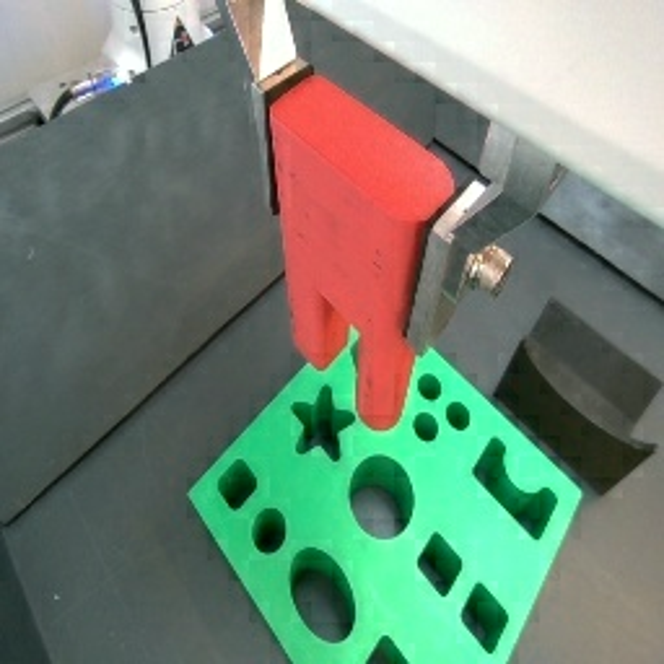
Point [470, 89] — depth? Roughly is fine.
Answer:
Maybe 7 centimeters.
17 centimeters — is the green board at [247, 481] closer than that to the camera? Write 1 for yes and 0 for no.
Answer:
0
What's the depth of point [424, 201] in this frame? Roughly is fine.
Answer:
12 centimeters from the camera.
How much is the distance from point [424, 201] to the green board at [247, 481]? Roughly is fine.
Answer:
Estimated: 28 centimeters.
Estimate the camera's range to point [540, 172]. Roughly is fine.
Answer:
9 centimeters or so.
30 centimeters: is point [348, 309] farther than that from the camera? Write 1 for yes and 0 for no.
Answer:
0
